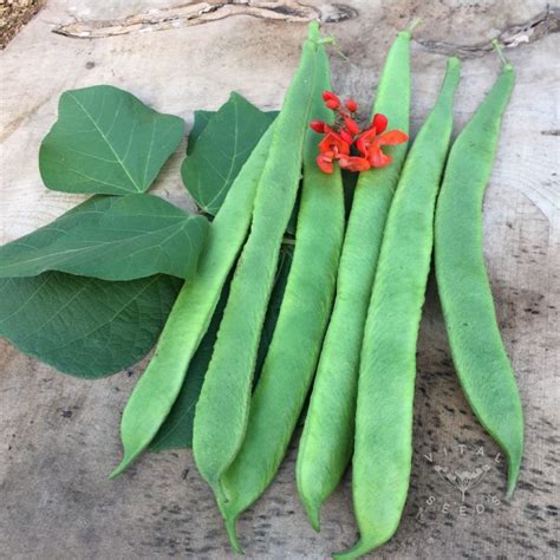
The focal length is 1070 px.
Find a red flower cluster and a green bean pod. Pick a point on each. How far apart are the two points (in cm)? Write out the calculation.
Red flower cluster: pixel (352, 138), depth ≈ 54.4 cm
Green bean pod: pixel (291, 325), depth ≈ 47.6 cm
Gap across the image ≈ 9.8 cm
Depth gap = 54.4 − 47.6 = 6.8 cm
Distance = √(gap across the image² + depth gap²) = √(9.8² + 6.8²) = 11.9 cm
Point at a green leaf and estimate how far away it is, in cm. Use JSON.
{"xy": [202, 357], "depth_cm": 48.4}
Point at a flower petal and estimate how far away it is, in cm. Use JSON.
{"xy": [391, 138], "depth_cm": 54.3}
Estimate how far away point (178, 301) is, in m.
0.49
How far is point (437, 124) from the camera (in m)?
0.56
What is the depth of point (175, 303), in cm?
49.8
